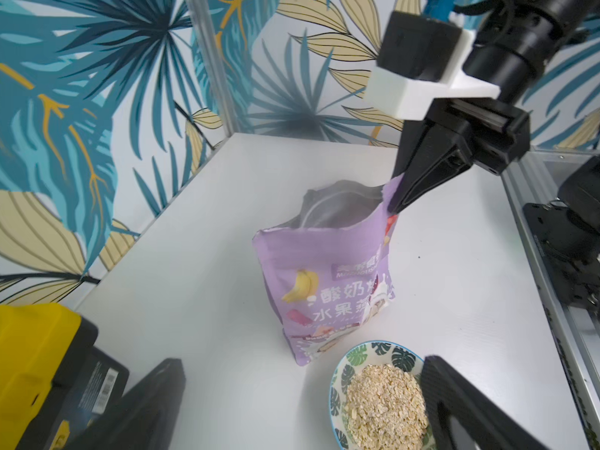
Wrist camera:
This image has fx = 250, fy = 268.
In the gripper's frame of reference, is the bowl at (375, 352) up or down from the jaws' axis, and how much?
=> Down: 17.7cm.
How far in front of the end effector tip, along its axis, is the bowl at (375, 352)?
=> Roughly 14.2cm.
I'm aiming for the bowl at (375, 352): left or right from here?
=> Right.
